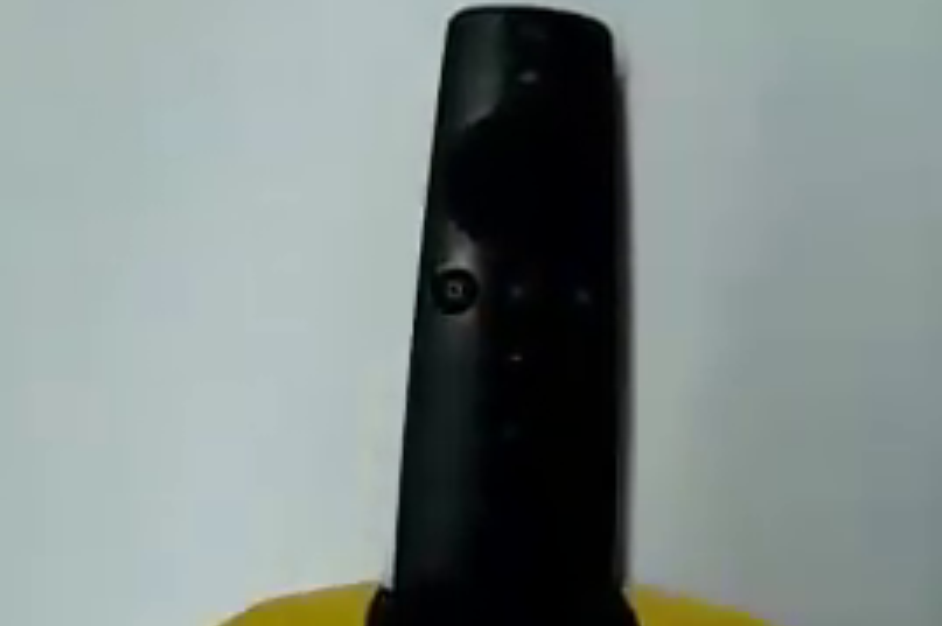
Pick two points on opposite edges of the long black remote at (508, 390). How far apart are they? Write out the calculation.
Physical size ≈ 3.5 cm
Edges: (411, 379), (620, 404)
Size in the image = √((620 - 411)² + (404 - 379)²) = 210 px
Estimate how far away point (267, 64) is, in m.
0.17
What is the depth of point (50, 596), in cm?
11.6
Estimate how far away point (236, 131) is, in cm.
15.9
